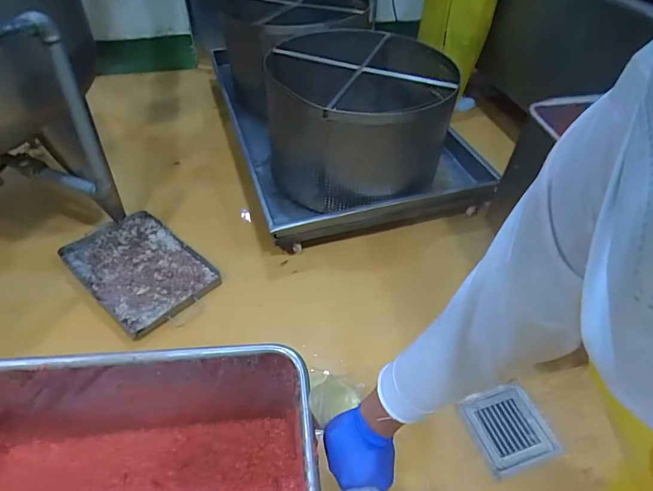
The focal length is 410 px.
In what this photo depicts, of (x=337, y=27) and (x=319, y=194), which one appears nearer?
(x=319, y=194)

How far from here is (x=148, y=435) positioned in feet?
2.73

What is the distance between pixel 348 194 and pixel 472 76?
4.701 feet

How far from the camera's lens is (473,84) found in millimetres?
2601

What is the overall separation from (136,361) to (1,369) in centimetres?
19.5

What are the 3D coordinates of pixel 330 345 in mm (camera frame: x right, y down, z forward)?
(14, 366, 1492)

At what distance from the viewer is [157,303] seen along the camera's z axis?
1.54 m

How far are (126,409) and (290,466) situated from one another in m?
0.33

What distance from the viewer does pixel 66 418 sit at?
0.77 meters

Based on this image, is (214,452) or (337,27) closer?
(214,452)

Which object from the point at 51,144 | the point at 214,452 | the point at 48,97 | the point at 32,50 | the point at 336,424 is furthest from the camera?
the point at 51,144

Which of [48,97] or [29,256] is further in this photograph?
[29,256]

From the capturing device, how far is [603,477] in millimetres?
1192

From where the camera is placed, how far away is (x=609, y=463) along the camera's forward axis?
1217 mm

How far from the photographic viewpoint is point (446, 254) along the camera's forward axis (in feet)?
5.86

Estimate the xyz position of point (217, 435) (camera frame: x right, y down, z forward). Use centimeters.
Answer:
(-22.7, 39.5, 84.4)

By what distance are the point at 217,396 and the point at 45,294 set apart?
1231 mm

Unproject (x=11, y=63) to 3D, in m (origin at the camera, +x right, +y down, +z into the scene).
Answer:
(-0.889, -0.511, 1.142)

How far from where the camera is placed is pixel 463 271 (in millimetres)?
1692

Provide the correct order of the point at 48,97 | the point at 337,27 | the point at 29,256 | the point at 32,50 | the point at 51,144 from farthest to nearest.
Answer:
the point at 337,27 > the point at 29,256 > the point at 51,144 > the point at 48,97 > the point at 32,50

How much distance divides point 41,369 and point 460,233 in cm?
164.0

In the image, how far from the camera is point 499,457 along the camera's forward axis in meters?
1.25

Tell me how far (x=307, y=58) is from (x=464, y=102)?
128.2cm
